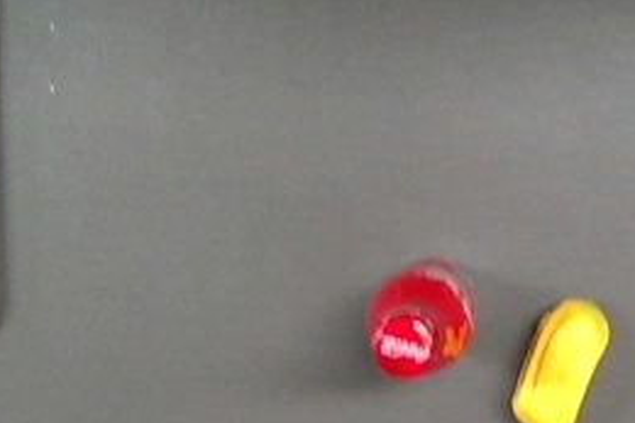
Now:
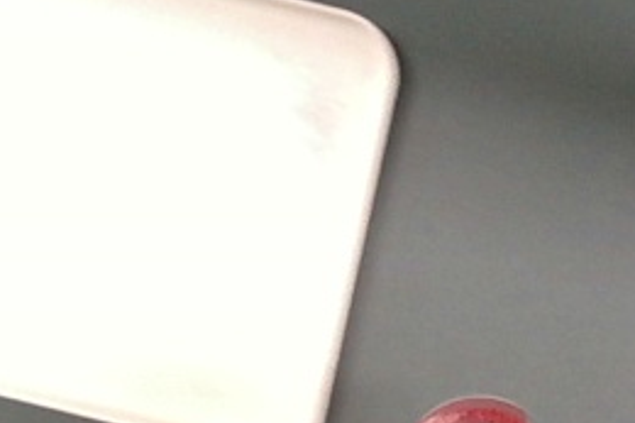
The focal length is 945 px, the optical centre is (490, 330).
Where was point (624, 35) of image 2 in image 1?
out of view
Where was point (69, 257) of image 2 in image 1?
out of view
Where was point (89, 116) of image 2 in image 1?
out of view
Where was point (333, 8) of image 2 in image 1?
out of view
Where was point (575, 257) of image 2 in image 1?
[194, 85]
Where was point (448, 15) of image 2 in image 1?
out of view
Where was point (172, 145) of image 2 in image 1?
out of view
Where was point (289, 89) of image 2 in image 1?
out of view
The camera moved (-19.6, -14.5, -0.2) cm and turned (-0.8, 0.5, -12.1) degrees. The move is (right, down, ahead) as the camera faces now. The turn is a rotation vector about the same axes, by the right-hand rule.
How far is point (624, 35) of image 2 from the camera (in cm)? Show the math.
Same point in image 1: out of view, so can't triangulate
Depth by eye ≈ 53.9 cm
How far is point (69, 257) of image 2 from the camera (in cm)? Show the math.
Same point in image 1: out of view, so can't triangulate
Depth by eye ≈ 56.2 cm
